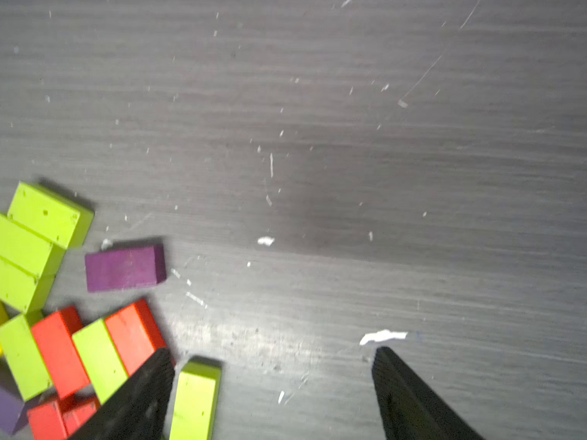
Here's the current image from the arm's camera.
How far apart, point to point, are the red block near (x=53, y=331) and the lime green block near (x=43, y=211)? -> 3.5in
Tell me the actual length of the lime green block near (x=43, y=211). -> Around 2.5in long.
